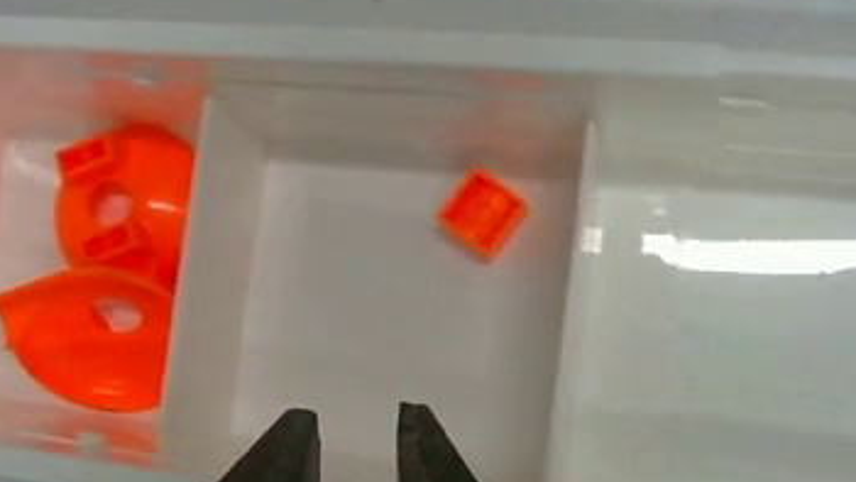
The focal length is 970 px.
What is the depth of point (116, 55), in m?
0.21
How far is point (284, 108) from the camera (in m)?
0.23
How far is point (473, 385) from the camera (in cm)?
23.7
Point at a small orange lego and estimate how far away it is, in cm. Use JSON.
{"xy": [480, 216], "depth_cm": 23.3}
